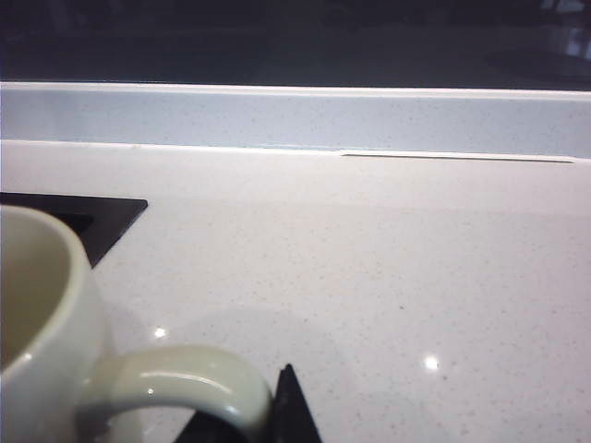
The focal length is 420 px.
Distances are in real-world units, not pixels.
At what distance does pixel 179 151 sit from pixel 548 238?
0.304 meters

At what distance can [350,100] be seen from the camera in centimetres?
35.5

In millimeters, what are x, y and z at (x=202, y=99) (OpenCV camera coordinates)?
(-86, -107, 370)

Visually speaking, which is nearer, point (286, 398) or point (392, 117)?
point (286, 398)

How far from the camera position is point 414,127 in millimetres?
357

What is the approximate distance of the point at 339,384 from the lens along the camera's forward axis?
0.562 feet

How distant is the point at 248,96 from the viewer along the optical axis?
365 mm

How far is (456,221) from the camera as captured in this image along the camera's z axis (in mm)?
276

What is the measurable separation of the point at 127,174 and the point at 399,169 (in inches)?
8.86

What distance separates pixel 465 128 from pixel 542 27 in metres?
0.095

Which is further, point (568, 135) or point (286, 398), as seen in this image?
point (568, 135)

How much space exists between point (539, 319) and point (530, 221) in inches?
3.69

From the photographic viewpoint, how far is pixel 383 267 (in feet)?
0.773

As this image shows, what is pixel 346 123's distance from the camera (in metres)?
0.363

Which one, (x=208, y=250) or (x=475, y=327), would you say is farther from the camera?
(x=208, y=250)

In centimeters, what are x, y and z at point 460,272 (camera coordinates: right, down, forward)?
(8.7, 2.9, 23.0)

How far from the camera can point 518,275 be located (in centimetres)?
22.7

